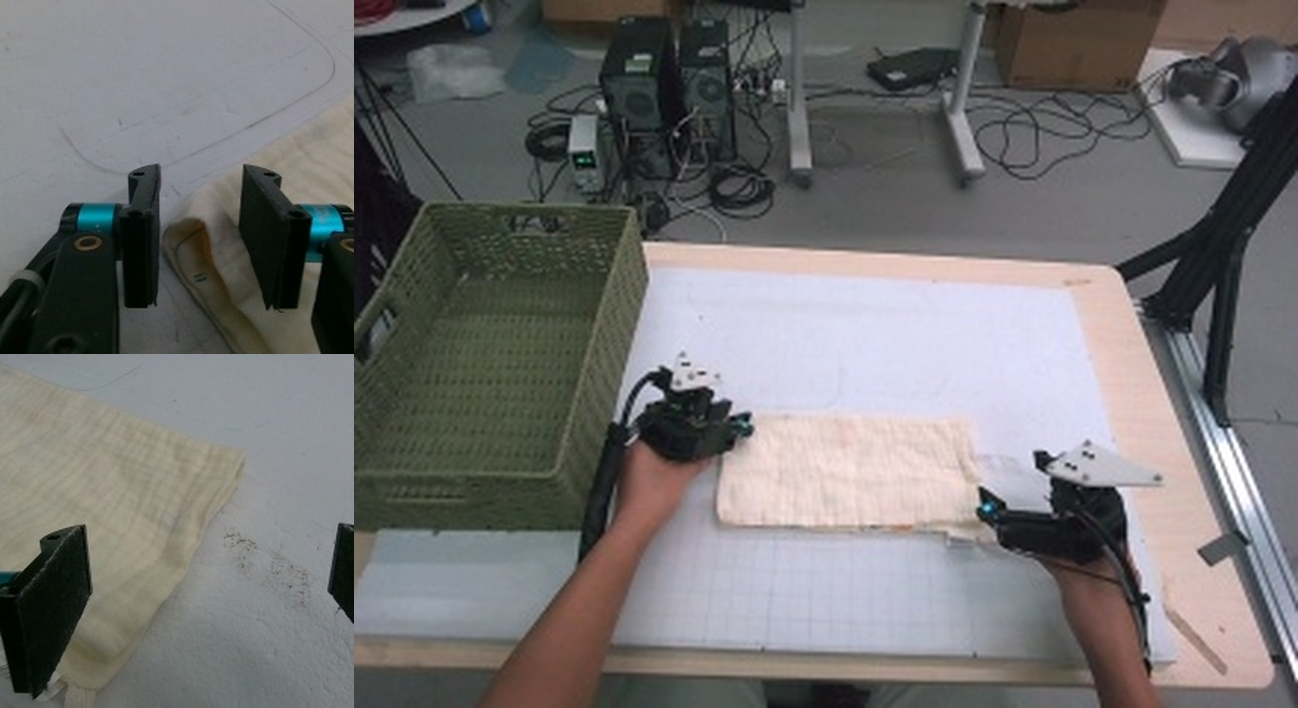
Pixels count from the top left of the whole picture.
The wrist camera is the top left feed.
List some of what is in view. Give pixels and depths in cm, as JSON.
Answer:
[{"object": "cloth", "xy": [204, 243], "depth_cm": 9.3}]

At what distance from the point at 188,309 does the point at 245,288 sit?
21 millimetres

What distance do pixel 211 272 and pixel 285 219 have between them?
3.5 centimetres

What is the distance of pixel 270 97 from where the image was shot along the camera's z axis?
151mm

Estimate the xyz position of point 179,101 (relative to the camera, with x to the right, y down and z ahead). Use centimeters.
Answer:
(0.1, -3.4, 14.5)

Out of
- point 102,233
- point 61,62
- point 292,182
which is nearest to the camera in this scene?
point 102,233

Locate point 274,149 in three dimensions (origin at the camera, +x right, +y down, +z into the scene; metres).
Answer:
(0.041, -0.011, 0.135)

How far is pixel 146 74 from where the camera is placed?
152 millimetres

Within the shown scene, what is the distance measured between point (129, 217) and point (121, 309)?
41mm

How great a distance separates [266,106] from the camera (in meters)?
0.148

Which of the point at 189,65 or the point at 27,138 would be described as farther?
the point at 189,65

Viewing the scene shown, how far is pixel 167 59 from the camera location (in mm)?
159

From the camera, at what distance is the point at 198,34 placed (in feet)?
0.565

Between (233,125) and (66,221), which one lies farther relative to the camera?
(233,125)

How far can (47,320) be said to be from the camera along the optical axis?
0.049 meters

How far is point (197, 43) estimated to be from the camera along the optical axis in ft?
0.552

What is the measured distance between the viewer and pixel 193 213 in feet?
0.321

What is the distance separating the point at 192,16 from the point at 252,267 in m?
0.149
